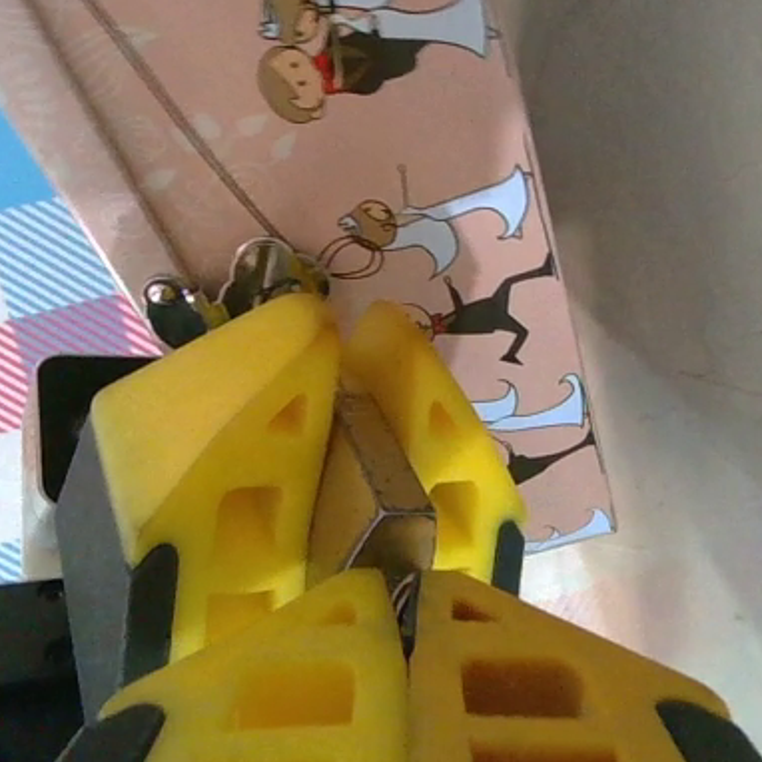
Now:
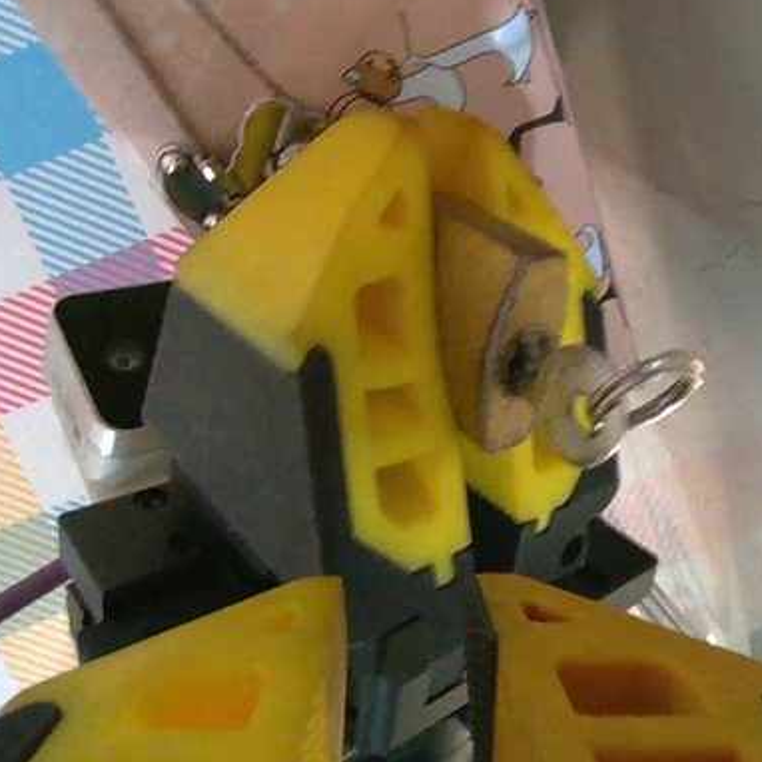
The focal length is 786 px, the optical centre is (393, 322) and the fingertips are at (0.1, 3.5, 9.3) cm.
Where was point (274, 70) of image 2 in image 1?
[269, 212]
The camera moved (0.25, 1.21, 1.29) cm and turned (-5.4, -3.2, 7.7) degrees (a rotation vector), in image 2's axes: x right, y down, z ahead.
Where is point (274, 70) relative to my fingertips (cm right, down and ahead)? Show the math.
In image 1: (269, 212)
Lens distortion: small
Corrected for the turn = (269, 212) rotated by (5.4, 3.2, -7.7) degrees = (293, 152)
Parallax in y = 152 - 70 = 82 px
Pixels from centre = 152 - 322 = -170 px
Depth = (focal length * move down - pixels from centre * move ahead) / parallax = (786 * 1.21 - (-170) * 1.29) / 82 = (951.06 - (-219.3)) / 82 = 1170.36 / 82 = 14.3 cm
Right of the camera = (x - centre x) * depth / focal length = (274 - 393) * 14.3 / 786 = -2.2 cm
Down from the camera = (y - centre y) * depth / focal length = (70 - 322) * 14.3 / 786 = -4.6 cm
Offset = (right, down, depth) - fingertips = (-2.2, -4.6, 14.3) - (0.1, 3.5, 9.3) = (-2.3, -8.1, 5.0) cm
Would the fingertips close on that exact spot? no
